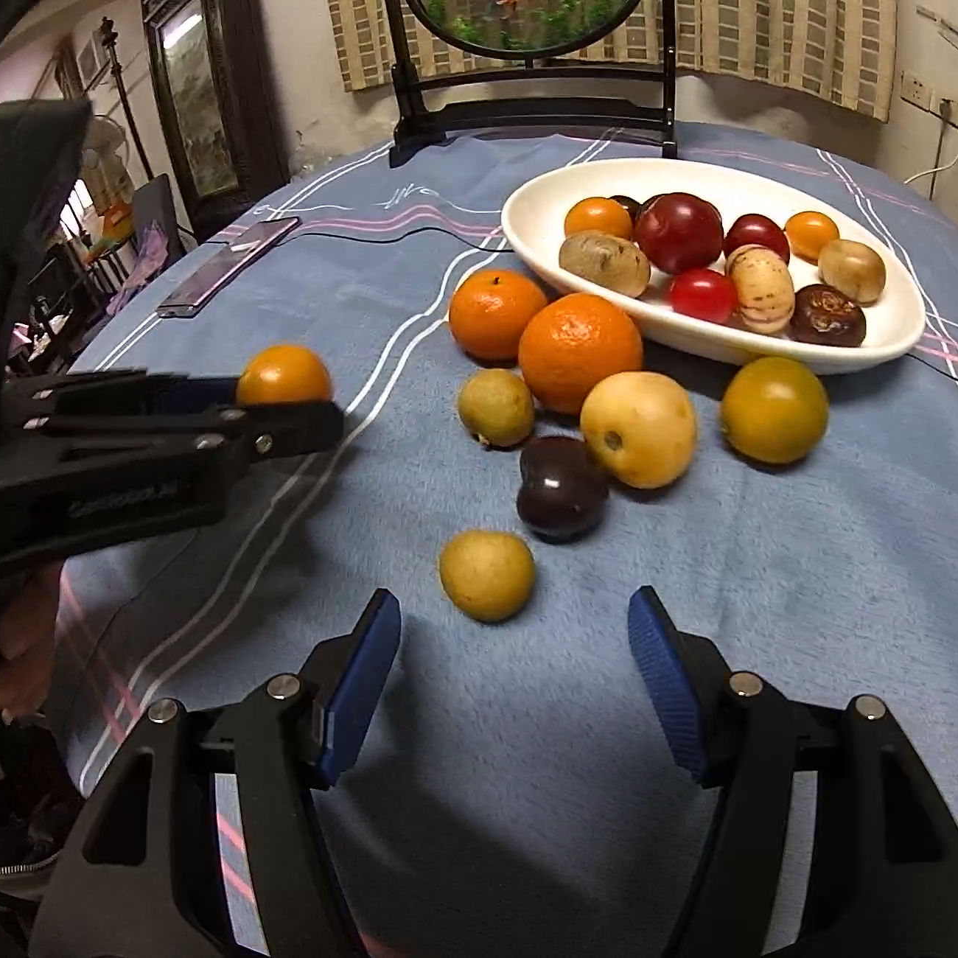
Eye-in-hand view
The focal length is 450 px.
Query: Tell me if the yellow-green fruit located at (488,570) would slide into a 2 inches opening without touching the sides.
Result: Yes
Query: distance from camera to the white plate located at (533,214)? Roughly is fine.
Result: 24 centimeters
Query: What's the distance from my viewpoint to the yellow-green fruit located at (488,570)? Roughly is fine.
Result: 12 centimeters
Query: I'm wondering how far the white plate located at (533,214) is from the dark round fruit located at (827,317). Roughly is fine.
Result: 18 centimeters
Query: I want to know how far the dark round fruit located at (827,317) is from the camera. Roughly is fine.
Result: 16 centimeters
